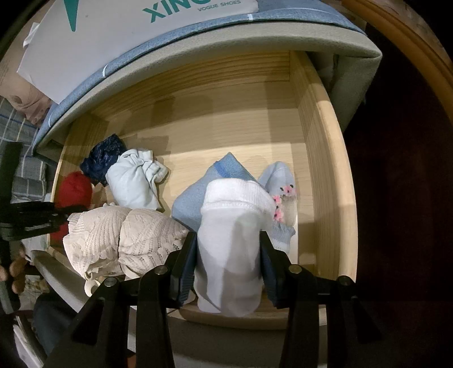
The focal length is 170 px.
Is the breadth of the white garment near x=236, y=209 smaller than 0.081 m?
Yep
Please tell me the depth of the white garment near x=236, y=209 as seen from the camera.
Approx. 11.4 cm
